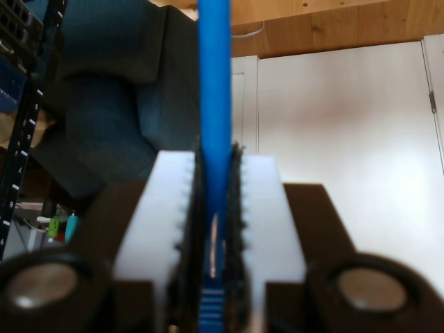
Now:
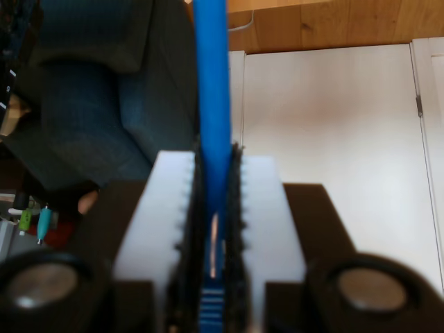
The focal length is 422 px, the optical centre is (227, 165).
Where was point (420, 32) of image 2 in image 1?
[431, 28]
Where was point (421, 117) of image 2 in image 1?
[435, 113]
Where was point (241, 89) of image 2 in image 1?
[255, 93]
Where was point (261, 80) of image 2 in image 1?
[274, 83]
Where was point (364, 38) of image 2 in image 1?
[375, 37]
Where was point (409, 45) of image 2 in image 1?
[421, 42]
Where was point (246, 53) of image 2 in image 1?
[259, 58]
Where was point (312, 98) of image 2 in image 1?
[325, 99]
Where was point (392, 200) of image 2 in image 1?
[408, 196]
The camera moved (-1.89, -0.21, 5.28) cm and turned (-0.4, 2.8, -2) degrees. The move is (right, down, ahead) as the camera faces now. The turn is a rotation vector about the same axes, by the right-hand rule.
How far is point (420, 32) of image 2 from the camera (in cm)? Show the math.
Same point in image 1: (431, 28)
Lens distortion: small
Corrected for the turn = (431, 28) rotated by (0.4, -2.8, 2) degrees = (411, 35)
Disparity in x = 411 - 420 = -9 px, too small to triangulate
Estimated depth ≈ 185.1 cm
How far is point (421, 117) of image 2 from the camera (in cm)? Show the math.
Same point in image 1: (435, 113)
Lens distortion: small
Corrected for the turn = (435, 113) rotated by (0.4, -2.8, 2) degrees = (412, 118)
Disparity in x = 412 - 421 = -9 px, too small to triangulate
Estimated depth ≈ 179.5 cm
